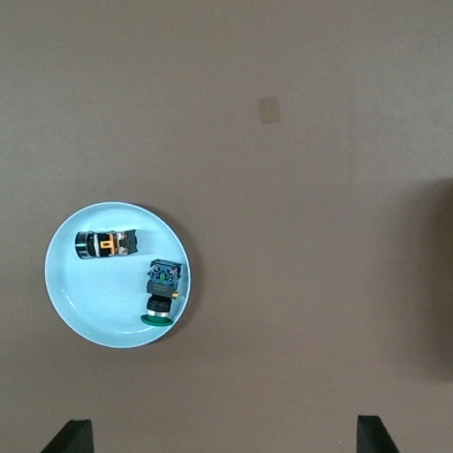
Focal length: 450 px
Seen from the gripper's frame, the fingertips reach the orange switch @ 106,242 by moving 6.6 inches to the left, 1.9 inches up and 14.6 inches forward.
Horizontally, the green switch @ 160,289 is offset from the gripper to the left.
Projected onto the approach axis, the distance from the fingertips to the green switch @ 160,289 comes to 14.8 inches.
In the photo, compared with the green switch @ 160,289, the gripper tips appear lower.
